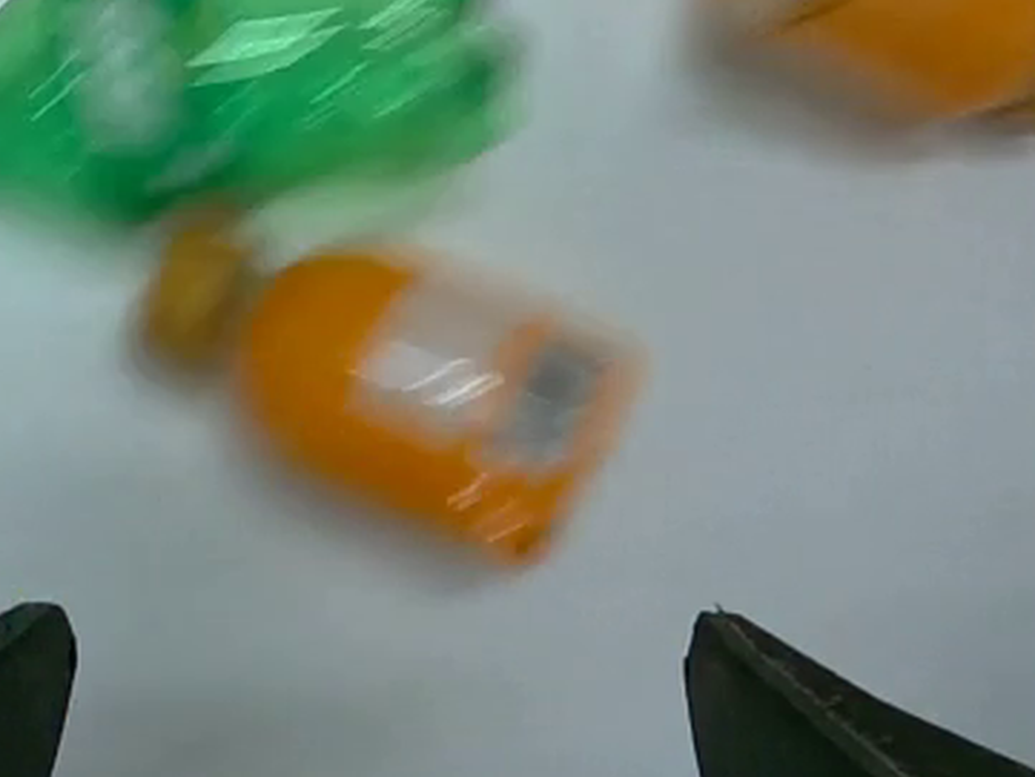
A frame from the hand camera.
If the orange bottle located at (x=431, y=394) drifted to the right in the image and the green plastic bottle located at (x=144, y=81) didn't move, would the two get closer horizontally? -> no
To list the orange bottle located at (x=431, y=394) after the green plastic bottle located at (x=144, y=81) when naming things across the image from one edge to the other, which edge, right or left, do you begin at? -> left
